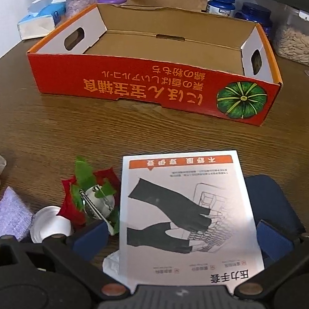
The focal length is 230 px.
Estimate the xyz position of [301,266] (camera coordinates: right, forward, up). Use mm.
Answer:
(51, 63, -40)

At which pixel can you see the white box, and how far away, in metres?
(187, 221), 0.153 metres

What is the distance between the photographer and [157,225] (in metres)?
0.153

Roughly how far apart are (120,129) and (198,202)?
5.73 inches

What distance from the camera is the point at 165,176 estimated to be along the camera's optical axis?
0.177m

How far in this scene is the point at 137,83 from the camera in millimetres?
270

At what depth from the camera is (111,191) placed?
18.7 cm

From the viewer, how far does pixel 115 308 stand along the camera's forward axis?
0.163ft

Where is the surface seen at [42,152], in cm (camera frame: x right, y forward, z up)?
(-13.1, 25.1, 0.4)

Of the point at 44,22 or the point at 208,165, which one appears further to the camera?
the point at 44,22

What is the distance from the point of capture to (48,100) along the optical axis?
30.8 cm

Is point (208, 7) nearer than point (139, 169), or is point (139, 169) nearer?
point (139, 169)

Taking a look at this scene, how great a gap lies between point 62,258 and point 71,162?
178mm

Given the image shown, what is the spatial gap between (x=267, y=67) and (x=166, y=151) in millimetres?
180

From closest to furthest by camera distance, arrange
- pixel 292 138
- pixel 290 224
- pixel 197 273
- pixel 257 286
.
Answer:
pixel 257 286, pixel 197 273, pixel 290 224, pixel 292 138

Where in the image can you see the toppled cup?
(49, 229)

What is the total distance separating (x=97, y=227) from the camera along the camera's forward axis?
0.407 ft

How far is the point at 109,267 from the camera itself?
0.169 metres

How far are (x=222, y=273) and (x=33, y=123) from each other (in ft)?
0.917
